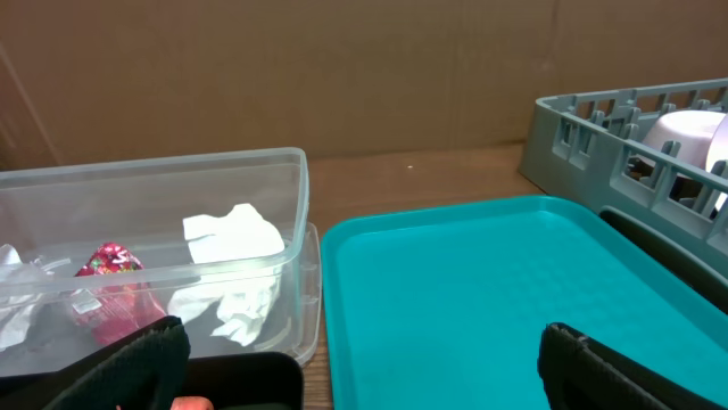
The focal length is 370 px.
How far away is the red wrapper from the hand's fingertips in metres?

Estimated at 0.209 m.

